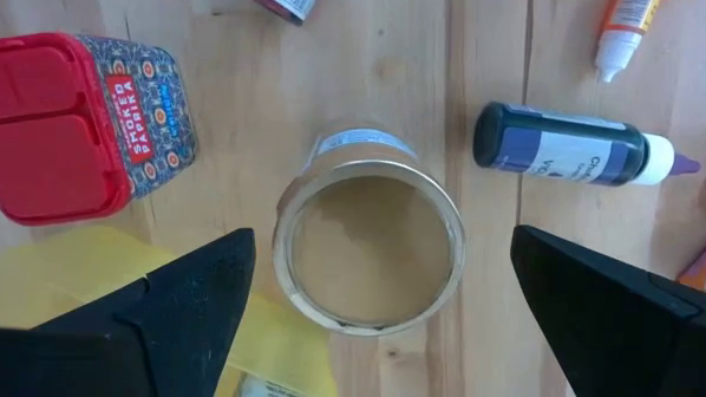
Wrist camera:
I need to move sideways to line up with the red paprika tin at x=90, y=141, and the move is 10 centimetres left.
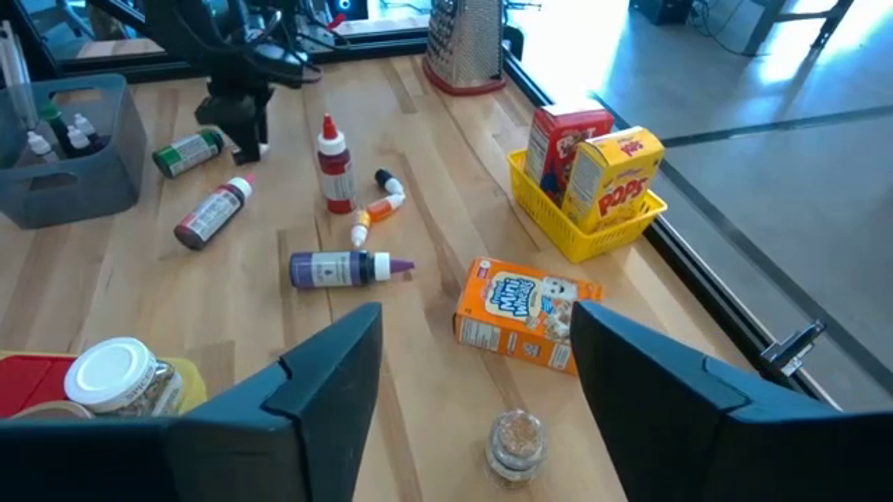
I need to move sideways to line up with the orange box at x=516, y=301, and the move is 5 centimetres right.
